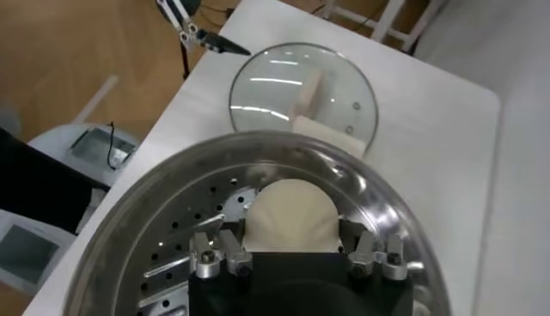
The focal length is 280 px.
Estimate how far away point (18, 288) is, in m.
0.823
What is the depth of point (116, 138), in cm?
103.7
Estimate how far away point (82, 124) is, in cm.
101.6
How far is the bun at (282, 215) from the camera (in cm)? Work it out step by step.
Actual size ≈ 7.6 cm
Edges: (246, 215), (338, 215)
Apparent size = 338 − 246 = 92 px
Depth = focal length × actual size ÷ apparent size = 280 × 7.6 ÷ 92 = 23.1 cm
